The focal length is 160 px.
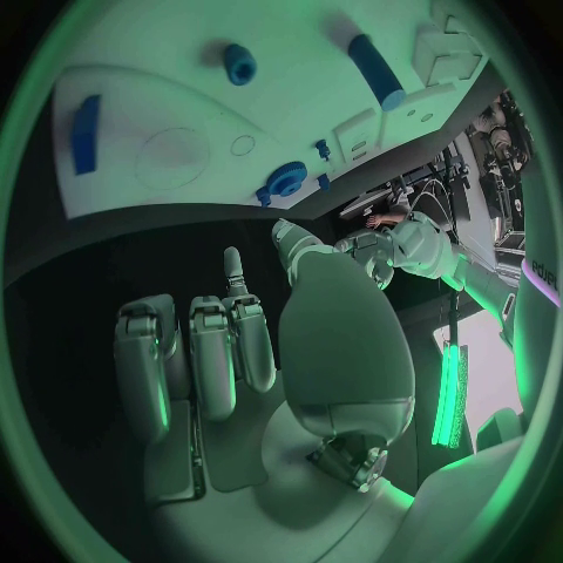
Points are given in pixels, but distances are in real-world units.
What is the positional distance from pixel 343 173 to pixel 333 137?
5.93 inches

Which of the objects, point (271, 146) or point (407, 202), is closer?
point (271, 146)

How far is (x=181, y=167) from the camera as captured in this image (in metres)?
0.109

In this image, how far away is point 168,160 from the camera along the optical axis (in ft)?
0.308

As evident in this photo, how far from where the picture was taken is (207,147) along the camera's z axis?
0.106 m

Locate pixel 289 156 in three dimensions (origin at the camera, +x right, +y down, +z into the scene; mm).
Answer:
(14, -123, 172)

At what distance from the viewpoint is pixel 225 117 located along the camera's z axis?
0.290 feet

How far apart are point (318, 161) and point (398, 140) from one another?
0.157m

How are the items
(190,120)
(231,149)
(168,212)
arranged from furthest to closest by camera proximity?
(168,212) > (231,149) > (190,120)

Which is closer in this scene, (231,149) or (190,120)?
(190,120)

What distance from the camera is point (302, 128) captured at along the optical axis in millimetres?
129

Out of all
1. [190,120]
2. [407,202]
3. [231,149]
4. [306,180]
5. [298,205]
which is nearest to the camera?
[190,120]

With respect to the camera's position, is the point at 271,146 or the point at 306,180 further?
the point at 306,180

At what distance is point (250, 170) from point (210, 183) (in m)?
0.048

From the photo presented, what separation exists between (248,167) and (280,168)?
0.159 ft

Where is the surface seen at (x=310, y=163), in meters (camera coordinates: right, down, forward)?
(0.048, -0.140, 0.208)

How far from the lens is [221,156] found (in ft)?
0.410

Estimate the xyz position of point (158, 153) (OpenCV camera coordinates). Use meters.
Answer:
(-0.087, -0.076, 0.082)

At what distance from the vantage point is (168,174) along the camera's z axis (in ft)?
0.351

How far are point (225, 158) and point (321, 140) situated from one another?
11.5 centimetres

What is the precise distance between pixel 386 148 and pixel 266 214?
282 millimetres

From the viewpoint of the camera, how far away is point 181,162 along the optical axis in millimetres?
105

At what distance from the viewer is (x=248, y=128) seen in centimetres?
10.8
